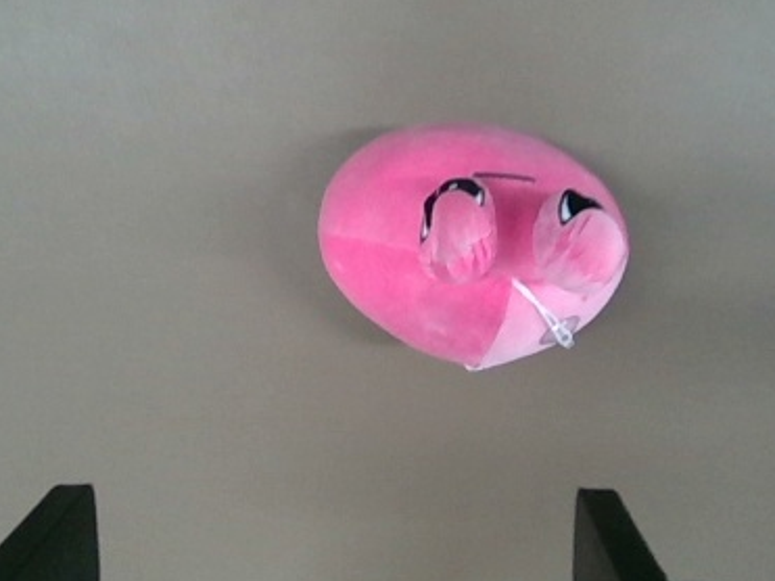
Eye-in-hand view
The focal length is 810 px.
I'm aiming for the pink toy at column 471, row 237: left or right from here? Right.
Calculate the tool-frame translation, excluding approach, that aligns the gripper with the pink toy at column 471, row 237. 5.3 cm to the right; 3.7 cm up.
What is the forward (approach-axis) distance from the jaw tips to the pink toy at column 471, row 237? 25.3 cm.
